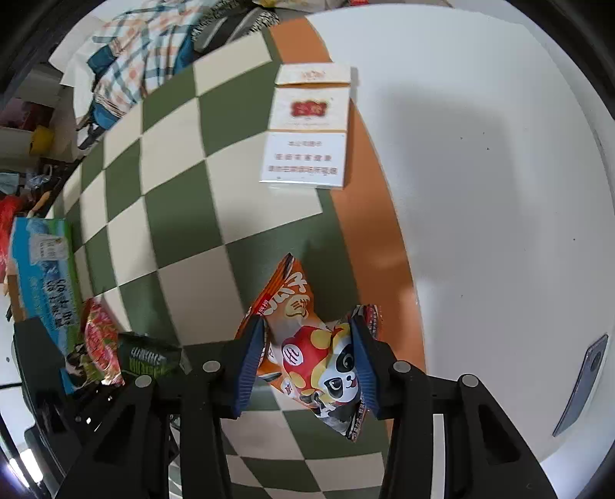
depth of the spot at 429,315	14 centimetres
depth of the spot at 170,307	18 centimetres
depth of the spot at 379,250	14 centimetres
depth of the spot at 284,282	12 centimetres
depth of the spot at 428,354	14 centimetres
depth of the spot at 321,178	14 centimetres
